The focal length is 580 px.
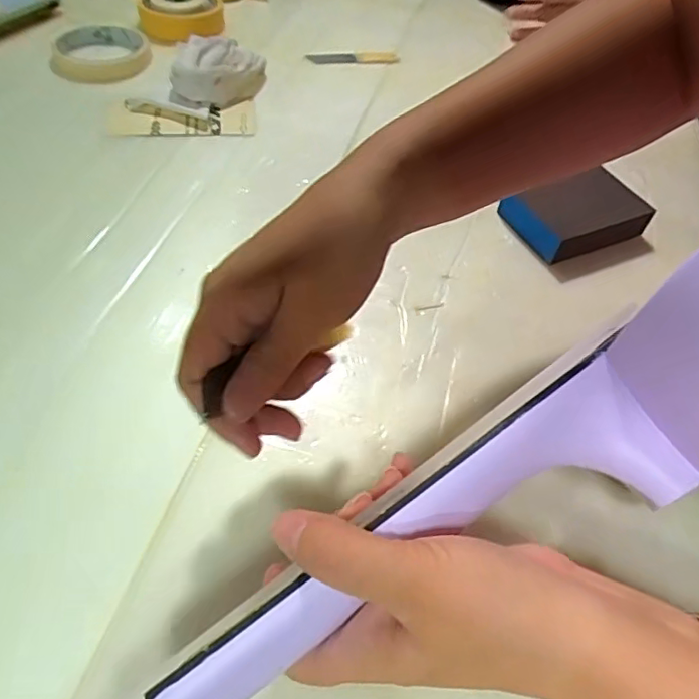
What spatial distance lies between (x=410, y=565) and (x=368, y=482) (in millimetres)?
124

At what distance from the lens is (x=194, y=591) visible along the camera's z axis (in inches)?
10.38

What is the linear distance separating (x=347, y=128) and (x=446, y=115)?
1.026 ft

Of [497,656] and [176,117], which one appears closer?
[497,656]

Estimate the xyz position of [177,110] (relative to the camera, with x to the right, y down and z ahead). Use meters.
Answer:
(-0.151, -0.210, 0.507)

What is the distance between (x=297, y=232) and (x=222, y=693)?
0.165m

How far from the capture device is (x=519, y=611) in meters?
0.177

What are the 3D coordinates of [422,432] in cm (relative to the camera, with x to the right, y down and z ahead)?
(4.2, 4.7, 32.9)

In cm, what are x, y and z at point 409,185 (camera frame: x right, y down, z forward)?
(2.5, -6.7, 23.7)

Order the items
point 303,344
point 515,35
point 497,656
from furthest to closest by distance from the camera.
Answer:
point 515,35, point 303,344, point 497,656

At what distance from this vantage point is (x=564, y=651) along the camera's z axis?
174 millimetres

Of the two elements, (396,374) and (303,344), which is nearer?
(303,344)

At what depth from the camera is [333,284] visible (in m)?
0.232

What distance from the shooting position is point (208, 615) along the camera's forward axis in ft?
0.845

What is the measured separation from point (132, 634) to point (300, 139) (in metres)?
0.416

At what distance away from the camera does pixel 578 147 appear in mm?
295

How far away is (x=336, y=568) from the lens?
18.9cm

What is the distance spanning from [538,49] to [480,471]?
200 millimetres

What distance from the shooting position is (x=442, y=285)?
412mm

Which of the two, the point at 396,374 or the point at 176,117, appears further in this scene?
the point at 176,117

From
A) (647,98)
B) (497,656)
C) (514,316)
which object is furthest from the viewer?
(514,316)

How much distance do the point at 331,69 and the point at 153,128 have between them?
19.6 centimetres

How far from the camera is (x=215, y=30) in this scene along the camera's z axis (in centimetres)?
62.3
